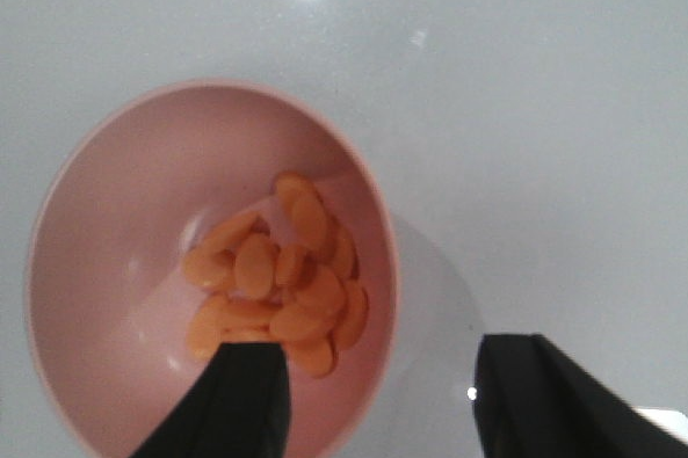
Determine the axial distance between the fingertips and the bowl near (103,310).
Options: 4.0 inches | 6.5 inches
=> 4.0 inches
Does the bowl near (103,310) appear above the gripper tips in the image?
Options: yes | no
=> yes
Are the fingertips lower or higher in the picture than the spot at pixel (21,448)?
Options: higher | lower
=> higher
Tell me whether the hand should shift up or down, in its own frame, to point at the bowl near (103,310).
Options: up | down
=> down
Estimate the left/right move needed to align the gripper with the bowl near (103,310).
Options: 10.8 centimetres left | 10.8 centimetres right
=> 10.8 centimetres left
